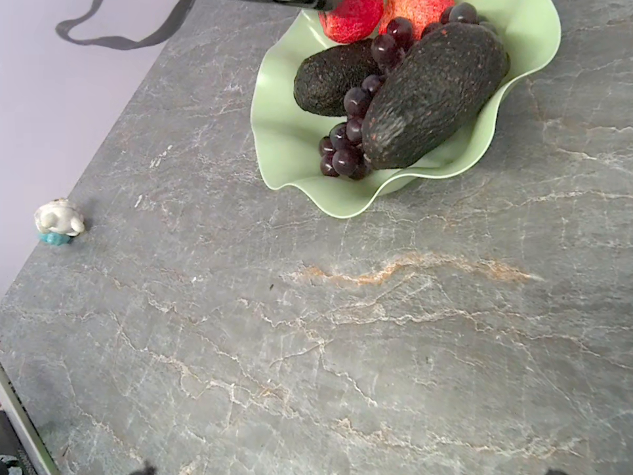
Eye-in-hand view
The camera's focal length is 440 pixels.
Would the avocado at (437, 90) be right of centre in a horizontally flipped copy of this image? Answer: no
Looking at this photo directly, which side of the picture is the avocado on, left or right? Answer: right
